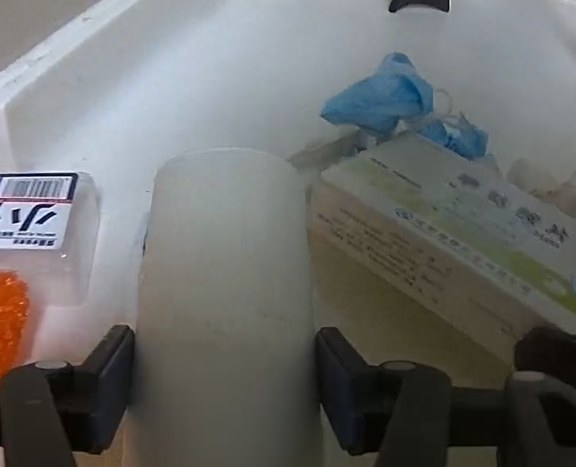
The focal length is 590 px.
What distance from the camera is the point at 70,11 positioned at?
286 mm

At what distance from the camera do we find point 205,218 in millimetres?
158

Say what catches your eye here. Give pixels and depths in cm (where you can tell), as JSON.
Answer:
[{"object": "white cardboard tube", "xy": [226, 297], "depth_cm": 14.0}, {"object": "clear plastic box", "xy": [19, 233]}]

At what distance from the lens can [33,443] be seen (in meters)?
0.074

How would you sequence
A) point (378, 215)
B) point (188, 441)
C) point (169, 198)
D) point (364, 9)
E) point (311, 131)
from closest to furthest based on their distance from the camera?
point (188, 441), point (169, 198), point (378, 215), point (311, 131), point (364, 9)

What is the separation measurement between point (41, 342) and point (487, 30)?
0.425 meters

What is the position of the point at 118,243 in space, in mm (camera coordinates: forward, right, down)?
(259, -76, 5)

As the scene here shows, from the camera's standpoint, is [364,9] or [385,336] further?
[364,9]

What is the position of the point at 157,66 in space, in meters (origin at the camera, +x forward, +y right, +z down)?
(0.368, -0.084, -0.108)

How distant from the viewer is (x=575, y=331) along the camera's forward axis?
0.170 meters

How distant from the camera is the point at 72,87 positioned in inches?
11.29

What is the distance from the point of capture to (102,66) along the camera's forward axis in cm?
31.1

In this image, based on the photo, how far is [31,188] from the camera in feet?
0.766

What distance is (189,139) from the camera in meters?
0.318

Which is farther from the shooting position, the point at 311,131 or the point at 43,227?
the point at 311,131

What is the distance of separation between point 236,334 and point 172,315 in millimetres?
16

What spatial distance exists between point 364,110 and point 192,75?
0.144 metres

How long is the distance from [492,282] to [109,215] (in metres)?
0.175
